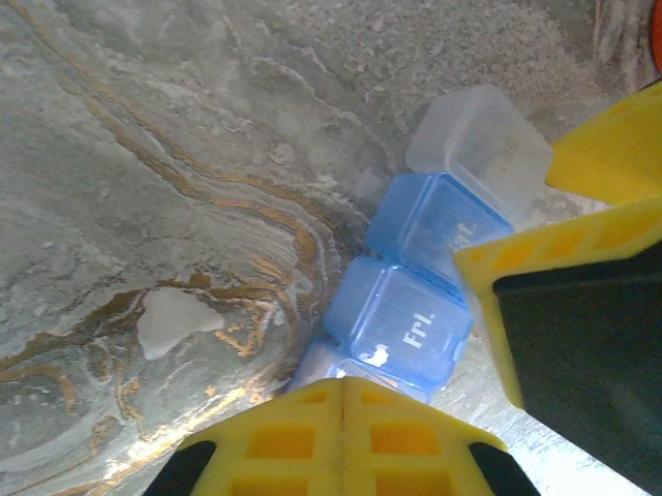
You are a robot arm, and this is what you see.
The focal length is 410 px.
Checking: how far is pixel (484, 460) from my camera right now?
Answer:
0.057m
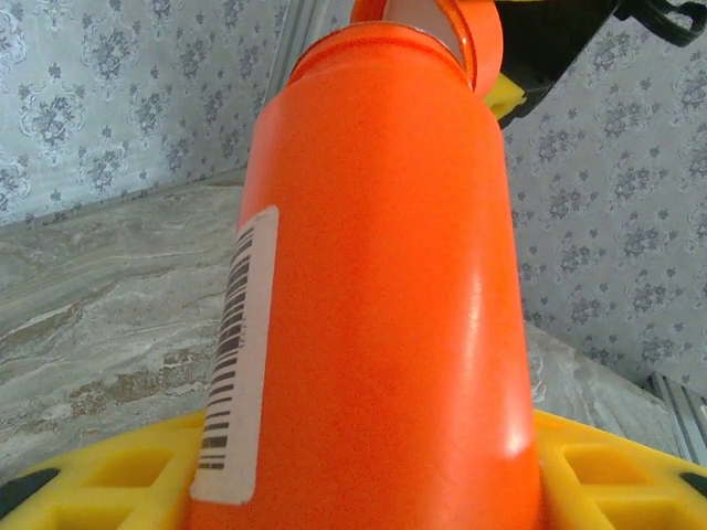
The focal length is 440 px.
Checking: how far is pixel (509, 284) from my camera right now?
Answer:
0.067m
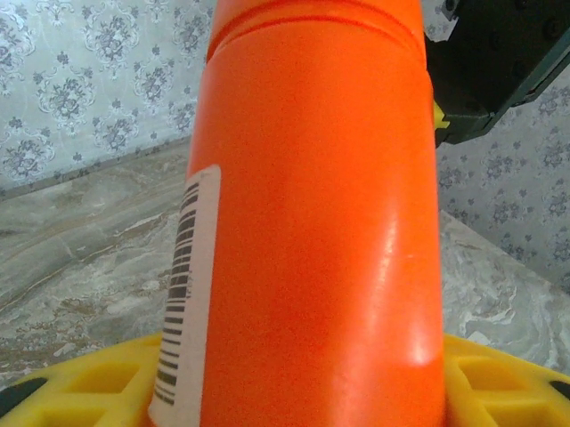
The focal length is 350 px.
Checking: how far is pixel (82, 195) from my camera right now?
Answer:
0.433m
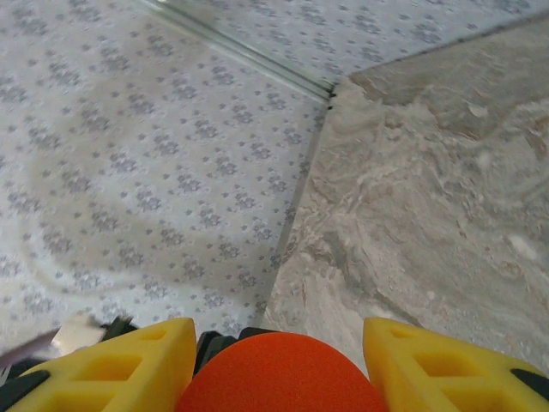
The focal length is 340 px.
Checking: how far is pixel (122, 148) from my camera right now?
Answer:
0.630m
